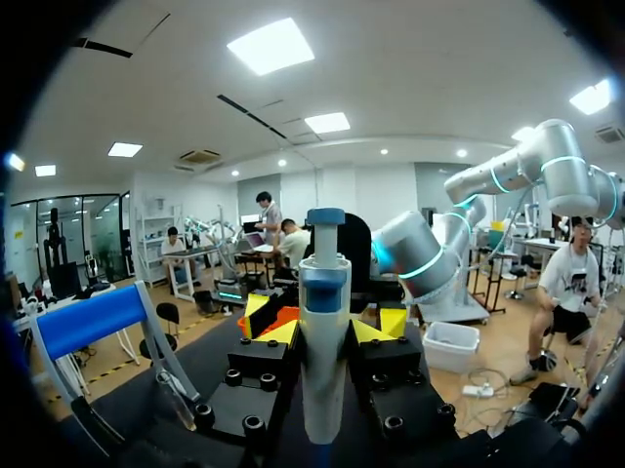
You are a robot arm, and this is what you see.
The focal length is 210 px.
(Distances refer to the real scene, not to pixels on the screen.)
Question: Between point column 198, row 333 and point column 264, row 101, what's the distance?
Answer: 280.9 cm.

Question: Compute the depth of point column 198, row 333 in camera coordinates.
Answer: 181.7 cm.

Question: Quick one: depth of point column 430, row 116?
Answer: 238.0 cm.

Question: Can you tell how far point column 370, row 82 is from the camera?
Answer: 173.3 cm.

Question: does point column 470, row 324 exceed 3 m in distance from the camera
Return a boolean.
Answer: False

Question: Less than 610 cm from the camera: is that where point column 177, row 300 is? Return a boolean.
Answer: True

